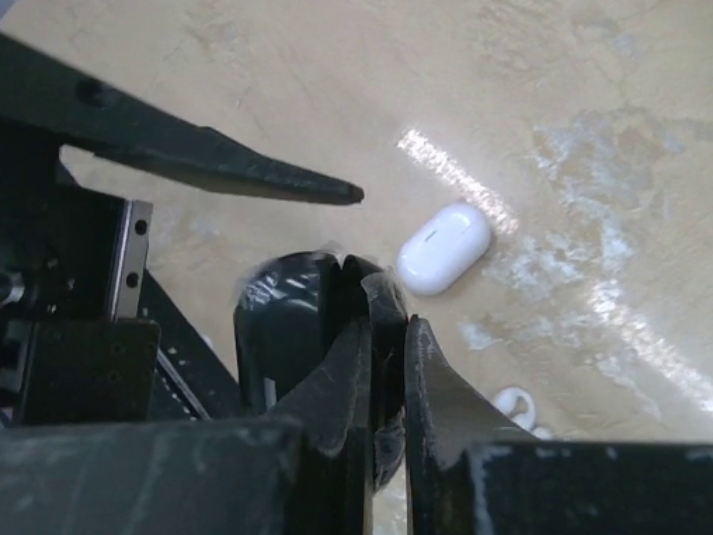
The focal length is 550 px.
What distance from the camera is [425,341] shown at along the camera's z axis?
120 mm

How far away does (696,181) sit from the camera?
315 millimetres

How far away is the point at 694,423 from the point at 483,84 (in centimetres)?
24.8

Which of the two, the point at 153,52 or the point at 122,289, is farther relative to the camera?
the point at 153,52

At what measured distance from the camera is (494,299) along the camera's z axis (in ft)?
1.130

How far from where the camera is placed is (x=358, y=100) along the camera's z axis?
405 mm

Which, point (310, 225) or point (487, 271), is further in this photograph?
point (310, 225)

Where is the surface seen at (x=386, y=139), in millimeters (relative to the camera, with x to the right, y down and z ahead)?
(22, -91, 391)

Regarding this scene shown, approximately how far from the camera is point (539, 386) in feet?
1.070

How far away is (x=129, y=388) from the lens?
0.206 metres

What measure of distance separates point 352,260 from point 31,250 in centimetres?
10.0

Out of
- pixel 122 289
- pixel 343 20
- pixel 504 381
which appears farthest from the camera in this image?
pixel 343 20

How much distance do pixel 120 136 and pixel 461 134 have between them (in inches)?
10.33

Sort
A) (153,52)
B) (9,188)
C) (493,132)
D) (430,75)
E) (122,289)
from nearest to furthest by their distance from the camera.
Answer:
(9,188), (122,289), (493,132), (430,75), (153,52)

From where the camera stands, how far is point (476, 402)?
8.7 cm

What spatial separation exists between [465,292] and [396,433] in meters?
0.228

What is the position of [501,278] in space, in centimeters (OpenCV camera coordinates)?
(9.2, 0.7, 34.5)

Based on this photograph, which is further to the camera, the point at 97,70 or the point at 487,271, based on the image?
the point at 97,70

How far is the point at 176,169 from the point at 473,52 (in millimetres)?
280

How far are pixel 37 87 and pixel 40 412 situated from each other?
9.7 centimetres

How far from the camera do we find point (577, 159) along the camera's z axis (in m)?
0.342

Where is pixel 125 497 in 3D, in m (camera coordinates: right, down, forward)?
(-0.013, 0.013, 0.032)

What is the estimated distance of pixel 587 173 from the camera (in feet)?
1.109
